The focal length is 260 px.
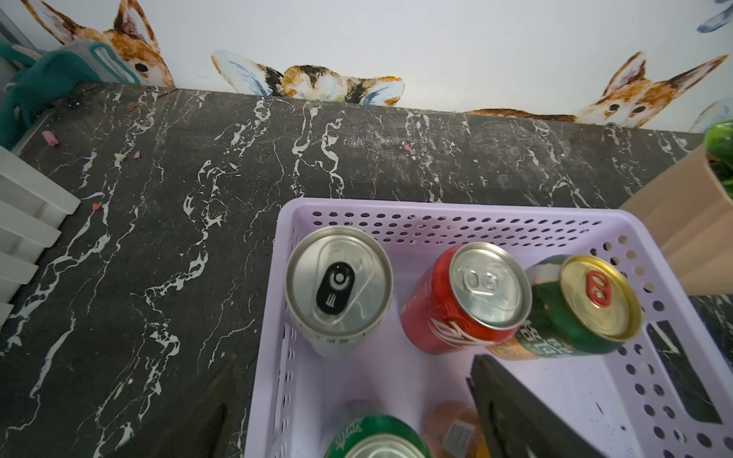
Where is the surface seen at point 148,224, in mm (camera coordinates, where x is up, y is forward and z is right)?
(-1, 288, -237)

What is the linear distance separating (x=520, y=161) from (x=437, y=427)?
0.352 m

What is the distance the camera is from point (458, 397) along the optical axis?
23.4cm

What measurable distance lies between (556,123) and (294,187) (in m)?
0.445

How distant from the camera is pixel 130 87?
1.272ft

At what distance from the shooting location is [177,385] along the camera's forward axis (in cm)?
22.2

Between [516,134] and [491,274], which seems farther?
[516,134]

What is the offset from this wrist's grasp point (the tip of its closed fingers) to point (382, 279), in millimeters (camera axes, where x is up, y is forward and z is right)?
(23, 37, 12)

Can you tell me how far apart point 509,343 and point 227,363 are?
224 millimetres

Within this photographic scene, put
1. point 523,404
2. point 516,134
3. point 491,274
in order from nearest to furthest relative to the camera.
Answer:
point 523,404 → point 491,274 → point 516,134

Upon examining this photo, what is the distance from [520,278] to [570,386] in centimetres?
16.7

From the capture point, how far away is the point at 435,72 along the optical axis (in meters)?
0.397

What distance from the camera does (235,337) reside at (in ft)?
0.799

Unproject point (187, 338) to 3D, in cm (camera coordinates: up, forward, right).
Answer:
(-10.0, 24.0, -16.0)

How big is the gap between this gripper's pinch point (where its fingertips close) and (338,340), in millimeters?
26

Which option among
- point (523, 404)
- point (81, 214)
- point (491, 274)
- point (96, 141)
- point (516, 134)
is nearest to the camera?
point (523, 404)

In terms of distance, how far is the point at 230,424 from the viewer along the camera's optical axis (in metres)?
0.092

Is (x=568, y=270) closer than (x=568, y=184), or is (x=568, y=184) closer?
(x=568, y=270)

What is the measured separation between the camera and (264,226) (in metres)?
0.299

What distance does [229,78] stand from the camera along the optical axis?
1.344ft

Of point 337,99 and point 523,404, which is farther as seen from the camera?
point 337,99

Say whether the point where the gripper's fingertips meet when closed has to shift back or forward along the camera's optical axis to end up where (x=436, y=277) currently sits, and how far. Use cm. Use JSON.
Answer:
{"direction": "forward", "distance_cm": 8.4}

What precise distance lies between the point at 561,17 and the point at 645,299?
333 mm

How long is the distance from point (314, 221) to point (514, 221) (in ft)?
0.632

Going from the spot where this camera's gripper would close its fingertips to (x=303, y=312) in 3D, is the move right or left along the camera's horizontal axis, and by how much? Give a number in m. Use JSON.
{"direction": "left", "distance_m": 0.026}

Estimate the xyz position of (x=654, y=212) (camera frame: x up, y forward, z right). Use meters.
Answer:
(0.011, 0.280, 0.324)

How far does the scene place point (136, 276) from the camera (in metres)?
0.261
